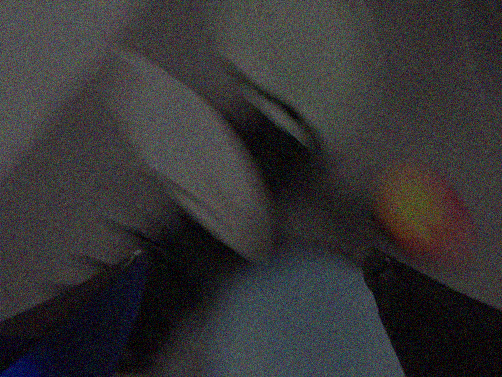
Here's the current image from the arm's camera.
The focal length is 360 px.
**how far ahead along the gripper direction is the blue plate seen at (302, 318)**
6.8 inches.

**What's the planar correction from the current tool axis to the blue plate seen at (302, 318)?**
Right: 1.8 inches and down: 6.8 inches.

